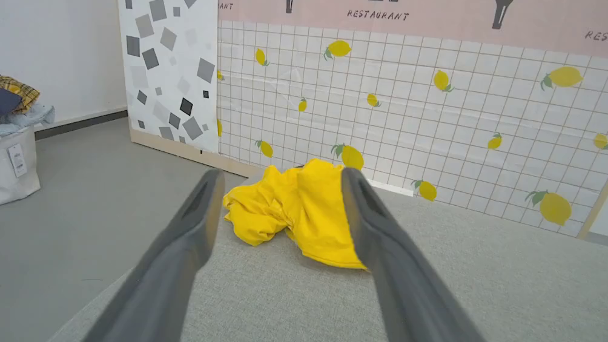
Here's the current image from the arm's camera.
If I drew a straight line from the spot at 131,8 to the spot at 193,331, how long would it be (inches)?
around 53.4 in

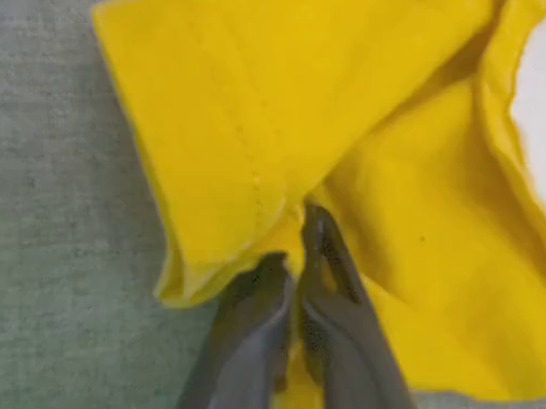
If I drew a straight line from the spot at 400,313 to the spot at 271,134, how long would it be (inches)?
around 1.8 in

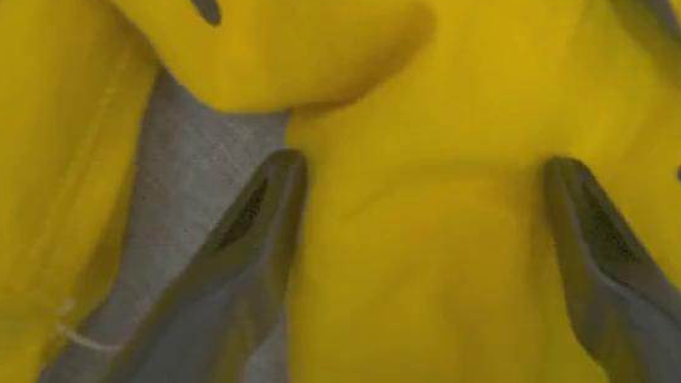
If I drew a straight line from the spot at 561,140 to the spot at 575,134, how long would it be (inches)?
around 0.1 in

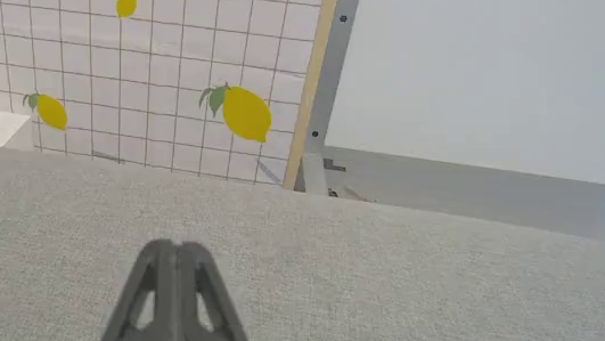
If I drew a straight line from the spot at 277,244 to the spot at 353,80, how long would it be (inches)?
around 29.2 in

